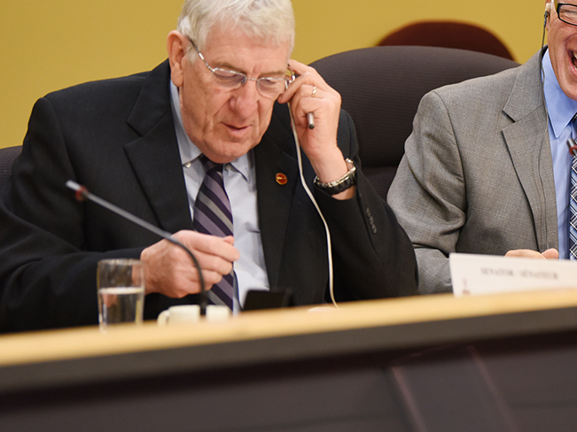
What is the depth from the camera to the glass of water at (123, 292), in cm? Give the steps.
Edges: (120, 258), (120, 324)
Physical span across the view ~ 8.2 cm
Span in pixels = 324 - 258 = 66 px
Focal length ~ 3910 px
Distance from the camera = focal length * physical span / span in pixels = 3910 * 8.2 / 66 = 485.8 cm
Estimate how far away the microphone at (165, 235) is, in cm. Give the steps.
Edges: (67, 180), (206, 310)
Physical span across the view ~ 24.3 cm
Span in pixels = sqrt((206 - 67)**2 + (310 - 180)**2) = 190 px
Distance from the camera = focal length * physical span / span in pixels = 3910 * 24.3 / 190 = 500.1 cm
